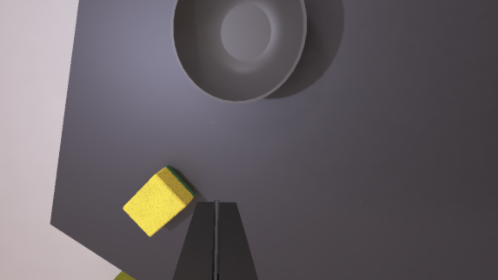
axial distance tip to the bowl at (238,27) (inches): 11.2
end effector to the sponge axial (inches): 8.8
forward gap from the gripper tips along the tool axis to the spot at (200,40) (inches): 11.1
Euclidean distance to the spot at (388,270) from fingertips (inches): 14.7
